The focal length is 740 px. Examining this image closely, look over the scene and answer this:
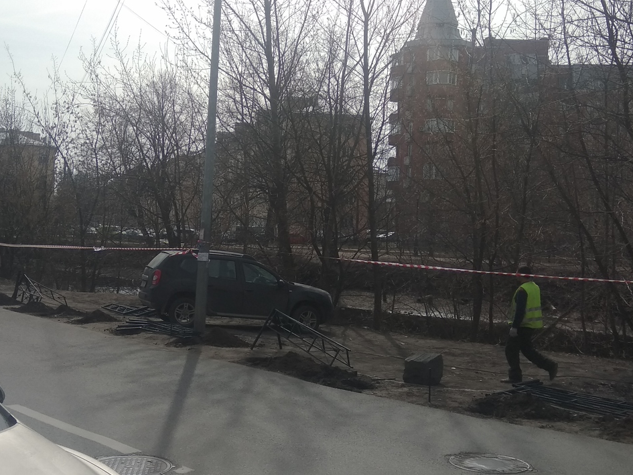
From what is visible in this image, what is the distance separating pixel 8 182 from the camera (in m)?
32.2

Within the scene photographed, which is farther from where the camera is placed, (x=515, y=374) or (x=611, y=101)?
(x=611, y=101)

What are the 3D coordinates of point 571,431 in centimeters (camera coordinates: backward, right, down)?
(-765, 261, 199)

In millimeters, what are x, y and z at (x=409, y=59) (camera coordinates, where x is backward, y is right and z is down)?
(-20422, 2510, -4800)

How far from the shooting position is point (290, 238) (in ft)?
72.2

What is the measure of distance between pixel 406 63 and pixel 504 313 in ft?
23.7

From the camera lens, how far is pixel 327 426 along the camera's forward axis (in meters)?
7.45

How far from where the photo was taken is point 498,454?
6.62 metres

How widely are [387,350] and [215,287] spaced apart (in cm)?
414

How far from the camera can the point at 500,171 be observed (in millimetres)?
17503

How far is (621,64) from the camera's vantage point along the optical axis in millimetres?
12833

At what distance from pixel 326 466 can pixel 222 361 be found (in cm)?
554

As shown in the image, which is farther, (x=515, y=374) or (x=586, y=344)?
(x=586, y=344)

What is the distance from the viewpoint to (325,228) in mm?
20982

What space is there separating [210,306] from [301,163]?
6.16 metres

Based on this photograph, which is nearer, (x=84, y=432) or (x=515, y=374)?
(x=84, y=432)

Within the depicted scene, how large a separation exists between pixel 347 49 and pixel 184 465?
53.0ft

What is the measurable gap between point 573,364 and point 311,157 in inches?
412

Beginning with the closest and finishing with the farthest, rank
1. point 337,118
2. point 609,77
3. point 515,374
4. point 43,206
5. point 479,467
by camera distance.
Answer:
1. point 479,467
2. point 515,374
3. point 609,77
4. point 337,118
5. point 43,206

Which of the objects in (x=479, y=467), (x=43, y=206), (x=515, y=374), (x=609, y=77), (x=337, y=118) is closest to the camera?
(x=479, y=467)

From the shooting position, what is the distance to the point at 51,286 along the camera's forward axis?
31100 mm

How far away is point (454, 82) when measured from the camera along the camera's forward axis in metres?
18.6

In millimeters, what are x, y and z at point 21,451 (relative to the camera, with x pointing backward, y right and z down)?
(-3164, -1286, 930)
